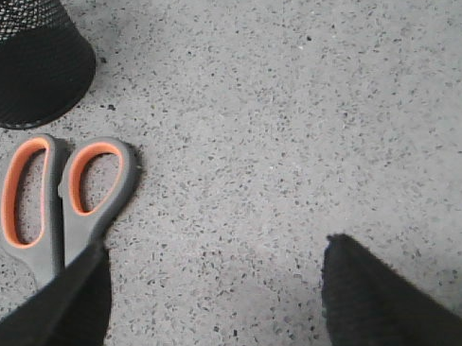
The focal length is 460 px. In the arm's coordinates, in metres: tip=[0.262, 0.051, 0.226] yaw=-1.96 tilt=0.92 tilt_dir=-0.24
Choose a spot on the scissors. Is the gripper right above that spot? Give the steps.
Scissors: at (70, 226)
Where the gripper would land: (270, 342)
Gap right in the picture ≈ -0.097 m
Gap up in the picture ≈ 0.059 m
Picture right, in the arm's axes = (cos(yaw), sin(yaw)) = (cos(-1.96), sin(-1.96)) = (-0.379, -0.925)
Picture up, in the arm's axes = (-sin(yaw), cos(yaw)) = (0.925, -0.379)
Move = gap right × picture right + gap up × picture up = -0.097 × (-0.379, -0.925) + 0.059 × (0.925, -0.379) = (0.091, 0.067) m
New position = tip + move = (0.262, 0.051) + (0.091, 0.067) = (0.353, 0.118) m
Length of the move = √(0.091² + 0.067²) = 0.113 m
Lined up (within 0.02 m)? 0.113 ≥ 0.02, so no
